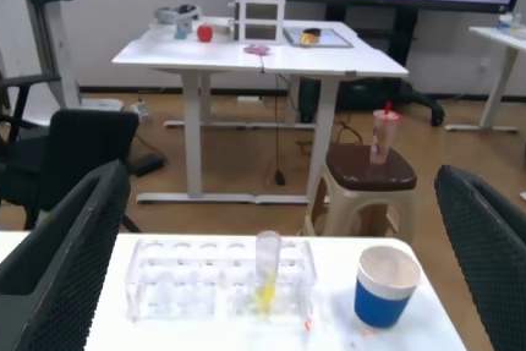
The real-world length of the paper cup located at (390, 270) comes to approximately 100 mm.
The paper cup located at (390, 270) measures 66 mm across.
Between the paper cup located at (390, 270) and the stool located at (368, 187), the one lying at greater depth is the stool.
As the crow flies, the paper cup located at (390, 270) to the stool located at (368, 187) is 881 mm.
